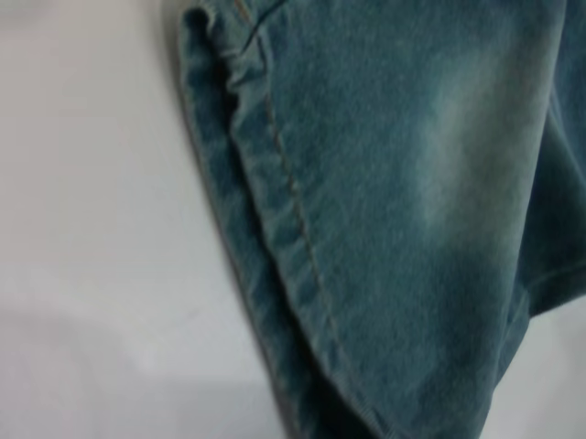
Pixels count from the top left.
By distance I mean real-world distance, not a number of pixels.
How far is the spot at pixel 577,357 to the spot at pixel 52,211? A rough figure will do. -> 0.35 m.
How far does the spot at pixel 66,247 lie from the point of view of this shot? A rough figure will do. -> 0.12 m.
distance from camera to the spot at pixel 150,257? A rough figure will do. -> 0.13 m.
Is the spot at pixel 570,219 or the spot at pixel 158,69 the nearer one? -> The spot at pixel 158,69.
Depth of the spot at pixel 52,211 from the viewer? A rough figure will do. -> 0.11 m.
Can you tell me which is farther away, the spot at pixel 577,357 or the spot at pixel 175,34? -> The spot at pixel 577,357.
